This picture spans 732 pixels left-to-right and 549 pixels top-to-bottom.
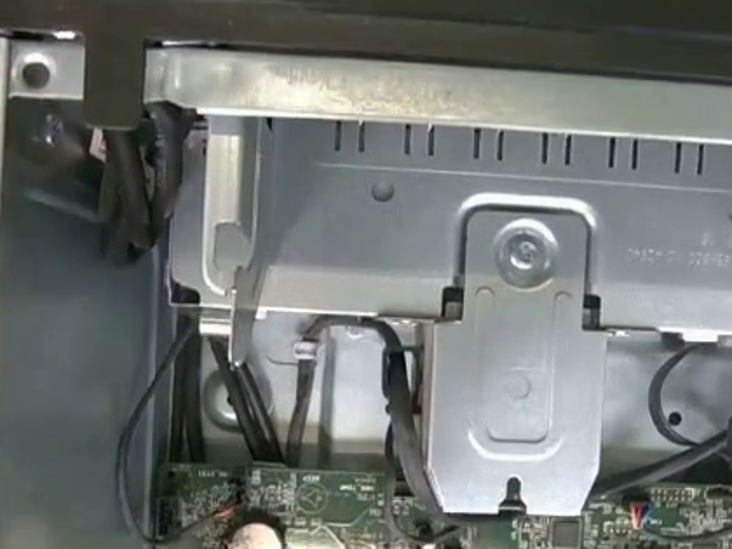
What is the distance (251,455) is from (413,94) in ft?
0.67

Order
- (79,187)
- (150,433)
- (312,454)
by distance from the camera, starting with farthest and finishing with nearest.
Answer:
1. (312,454)
2. (150,433)
3. (79,187)

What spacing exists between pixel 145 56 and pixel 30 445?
9.4 cm

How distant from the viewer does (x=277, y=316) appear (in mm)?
291

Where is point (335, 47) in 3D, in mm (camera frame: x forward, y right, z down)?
(124, -5, -40)

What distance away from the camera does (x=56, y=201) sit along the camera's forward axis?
0.17 meters

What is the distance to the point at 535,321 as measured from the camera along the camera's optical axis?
19.3 cm

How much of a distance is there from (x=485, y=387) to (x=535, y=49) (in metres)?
0.10

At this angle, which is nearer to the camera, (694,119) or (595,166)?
(694,119)

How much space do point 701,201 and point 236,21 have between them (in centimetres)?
14.0

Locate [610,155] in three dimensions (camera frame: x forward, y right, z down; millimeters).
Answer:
(196, 69, -33)

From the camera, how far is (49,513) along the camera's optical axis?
0.17 m

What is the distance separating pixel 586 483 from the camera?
7.54 inches

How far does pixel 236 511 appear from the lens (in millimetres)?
270

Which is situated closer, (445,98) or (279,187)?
(445,98)

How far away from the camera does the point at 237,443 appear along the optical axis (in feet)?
0.94

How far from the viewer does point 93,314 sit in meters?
0.20
